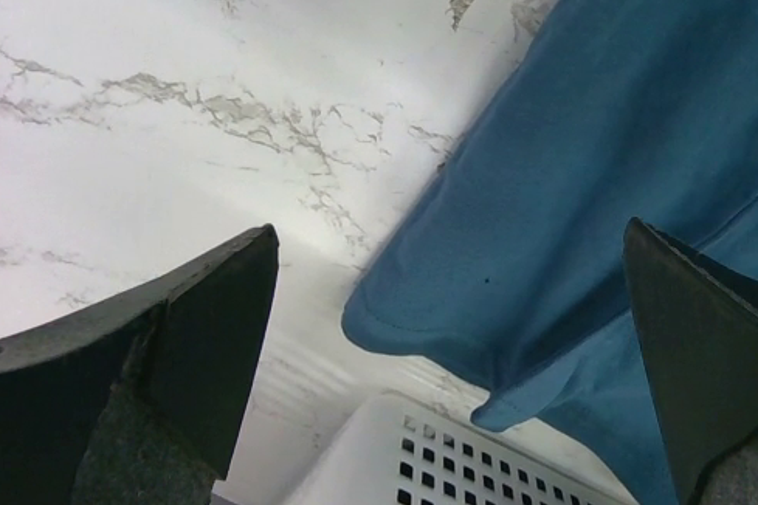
Query: Determine the left-right offset of the perforated white basket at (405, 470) from the fingertips. Give it in centimeters.
Result: left: 1.8 centimetres
Query: How far is the perforated white basket from where the picture was taken? Give it in centimeters.
Result: 25.1 centimetres
